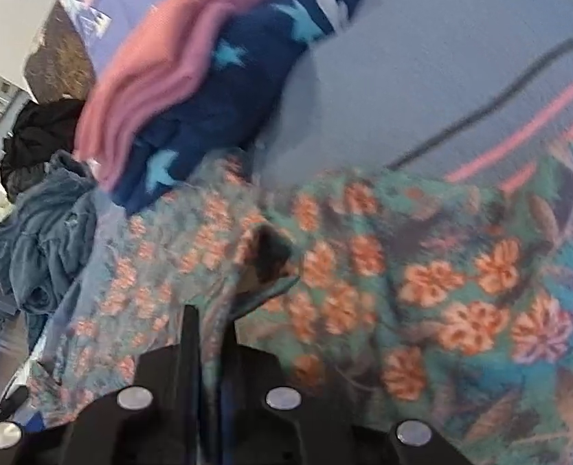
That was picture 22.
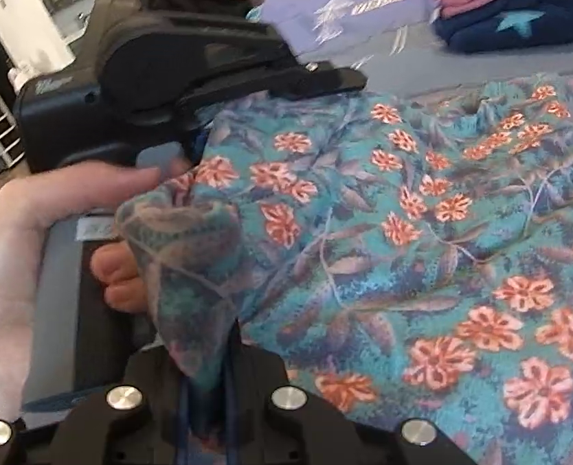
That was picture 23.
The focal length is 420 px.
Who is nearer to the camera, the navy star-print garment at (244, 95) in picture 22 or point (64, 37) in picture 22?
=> the navy star-print garment at (244, 95) in picture 22
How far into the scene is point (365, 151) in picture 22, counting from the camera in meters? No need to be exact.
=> 0.19 m
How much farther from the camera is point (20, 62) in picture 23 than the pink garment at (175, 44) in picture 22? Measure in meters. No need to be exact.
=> 2.52 m
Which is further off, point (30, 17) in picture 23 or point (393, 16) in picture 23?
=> point (30, 17) in picture 23
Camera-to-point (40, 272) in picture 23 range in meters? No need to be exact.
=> 0.15 m
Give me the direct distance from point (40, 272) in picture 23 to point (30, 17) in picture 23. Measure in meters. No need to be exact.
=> 3.29 m
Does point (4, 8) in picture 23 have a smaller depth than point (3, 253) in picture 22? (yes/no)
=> no
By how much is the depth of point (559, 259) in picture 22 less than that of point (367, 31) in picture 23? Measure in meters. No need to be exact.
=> 0.72 m
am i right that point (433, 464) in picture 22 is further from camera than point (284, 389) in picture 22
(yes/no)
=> no
